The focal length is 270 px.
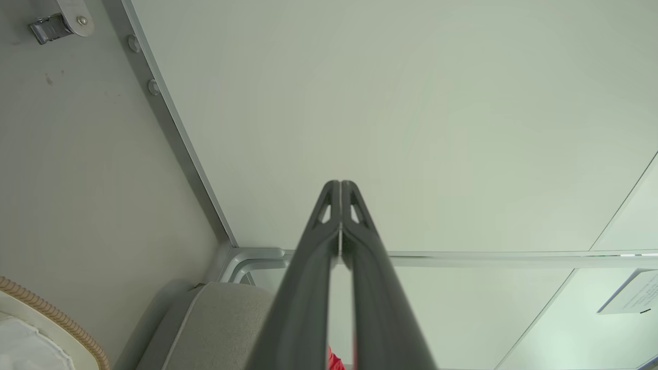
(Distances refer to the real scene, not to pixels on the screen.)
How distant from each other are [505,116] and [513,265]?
53.7 centimetres

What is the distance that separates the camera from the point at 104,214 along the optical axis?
0.54 m

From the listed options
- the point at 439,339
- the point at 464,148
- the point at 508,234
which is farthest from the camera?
the point at 439,339

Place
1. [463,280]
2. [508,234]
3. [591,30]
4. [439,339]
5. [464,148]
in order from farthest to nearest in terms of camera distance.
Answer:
[439,339]
[463,280]
[508,234]
[464,148]
[591,30]

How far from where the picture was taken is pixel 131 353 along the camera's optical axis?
1.956 ft

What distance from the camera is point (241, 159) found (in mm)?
702

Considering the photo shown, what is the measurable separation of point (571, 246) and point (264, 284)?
1.05 meters

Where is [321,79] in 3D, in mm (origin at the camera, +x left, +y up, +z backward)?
(14, 222, -548)

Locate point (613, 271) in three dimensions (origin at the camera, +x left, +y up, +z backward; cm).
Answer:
(-92.6, -28.6, -82.1)

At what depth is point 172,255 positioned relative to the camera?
737 mm

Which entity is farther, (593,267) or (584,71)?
(593,267)

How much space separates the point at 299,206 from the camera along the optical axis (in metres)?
0.79

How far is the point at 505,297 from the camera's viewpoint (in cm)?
95.6

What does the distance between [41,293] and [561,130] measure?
3.359 ft

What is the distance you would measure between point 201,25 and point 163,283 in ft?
2.07

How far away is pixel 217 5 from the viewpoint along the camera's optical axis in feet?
1.56

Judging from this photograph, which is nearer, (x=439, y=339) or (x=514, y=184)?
(x=514, y=184)

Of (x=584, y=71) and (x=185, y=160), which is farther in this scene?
(x=185, y=160)

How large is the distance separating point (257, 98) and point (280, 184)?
249 mm

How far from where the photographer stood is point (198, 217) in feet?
2.81

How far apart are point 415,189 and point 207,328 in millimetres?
593

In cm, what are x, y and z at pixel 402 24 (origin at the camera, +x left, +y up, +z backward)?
(-13.5, 29.3, -46.5)

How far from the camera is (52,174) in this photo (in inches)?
17.13
